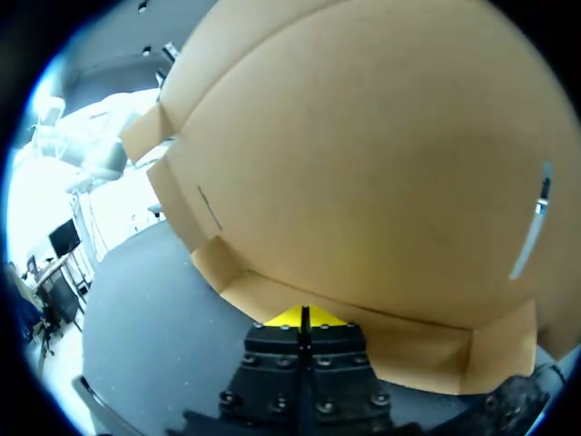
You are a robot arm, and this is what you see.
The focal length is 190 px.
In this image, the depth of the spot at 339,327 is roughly 78 millimeters.
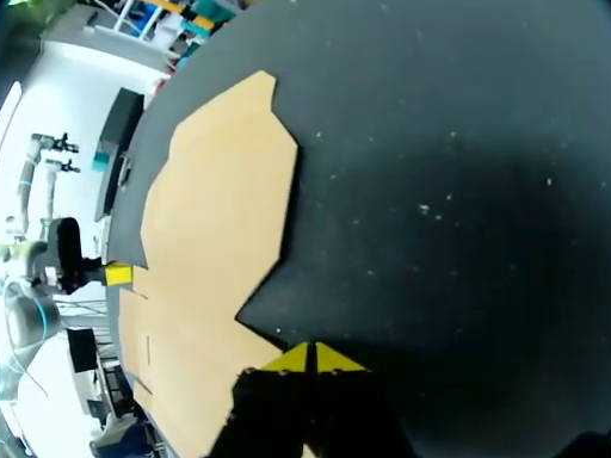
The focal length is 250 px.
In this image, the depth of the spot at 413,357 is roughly 77 millimeters.
